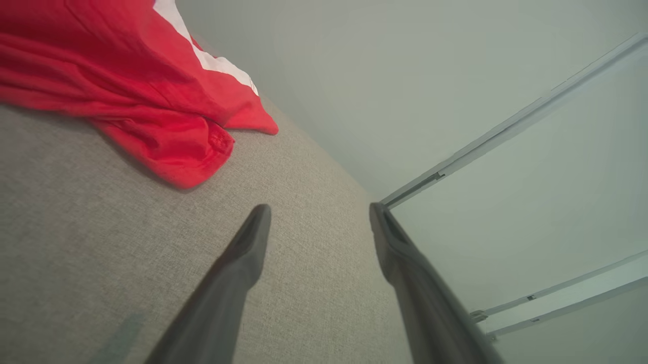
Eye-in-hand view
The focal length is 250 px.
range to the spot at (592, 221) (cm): 94
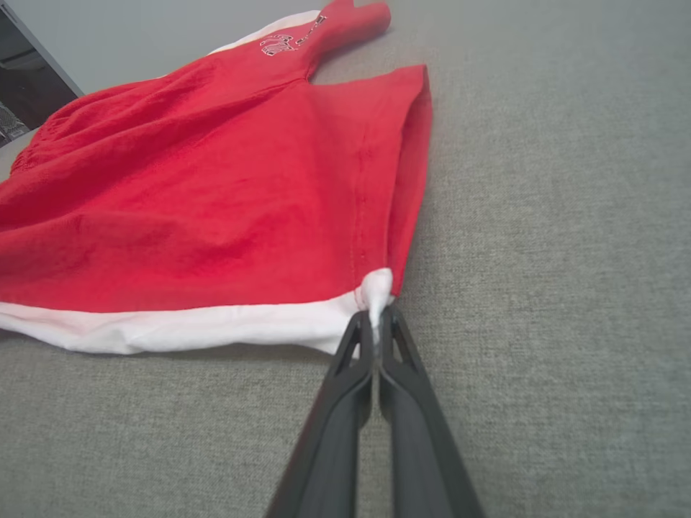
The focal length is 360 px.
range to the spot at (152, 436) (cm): 14
